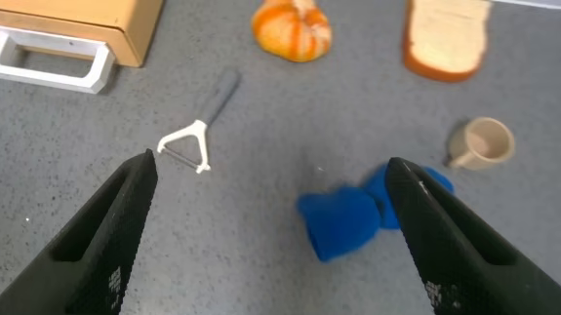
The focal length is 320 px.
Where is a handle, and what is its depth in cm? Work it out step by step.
Location: (11, 37)
Edge pixels: (45, 85), (53, 34)
Apparent size = sqrt((53 - 45)^2 + (85 - 34)^2) = 52 px
Physical size ≈ 6.2 cm
Distance = focal length * physical size / apparent size = 320 * 6.2 / 52 = 38.2 cm
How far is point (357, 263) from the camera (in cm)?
36.1
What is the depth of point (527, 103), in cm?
41.8
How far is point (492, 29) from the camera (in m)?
0.450
